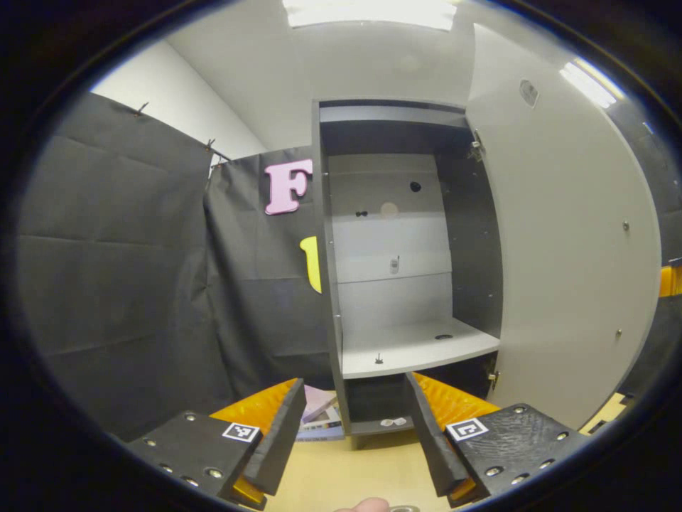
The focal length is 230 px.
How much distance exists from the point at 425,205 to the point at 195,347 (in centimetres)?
114.9

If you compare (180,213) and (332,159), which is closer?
(332,159)

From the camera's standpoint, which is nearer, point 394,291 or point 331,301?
point 331,301

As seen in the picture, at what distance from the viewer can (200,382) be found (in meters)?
0.735

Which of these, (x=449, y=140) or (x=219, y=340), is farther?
(x=219, y=340)

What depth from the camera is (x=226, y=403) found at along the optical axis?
2.597 ft

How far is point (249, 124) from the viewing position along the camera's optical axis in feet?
7.349

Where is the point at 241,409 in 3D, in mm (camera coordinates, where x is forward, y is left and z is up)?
(85, 53, -92)

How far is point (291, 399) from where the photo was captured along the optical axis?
0.342 ft

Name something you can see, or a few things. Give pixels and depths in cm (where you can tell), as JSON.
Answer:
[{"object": "shelf", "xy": [416, 349], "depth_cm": 48.1}, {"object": "tabletop", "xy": [350, 469]}]

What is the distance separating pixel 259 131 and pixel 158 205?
2.334 m

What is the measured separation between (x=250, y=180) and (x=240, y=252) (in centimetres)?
45.5

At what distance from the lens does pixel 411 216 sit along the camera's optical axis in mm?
700

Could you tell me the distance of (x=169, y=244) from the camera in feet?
2.623

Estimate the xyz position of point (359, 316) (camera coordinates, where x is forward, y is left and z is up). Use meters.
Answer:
(0.688, -0.056, -0.217)

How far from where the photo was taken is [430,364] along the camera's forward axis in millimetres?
400

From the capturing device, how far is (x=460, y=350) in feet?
1.383

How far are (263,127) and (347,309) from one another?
2.839 m
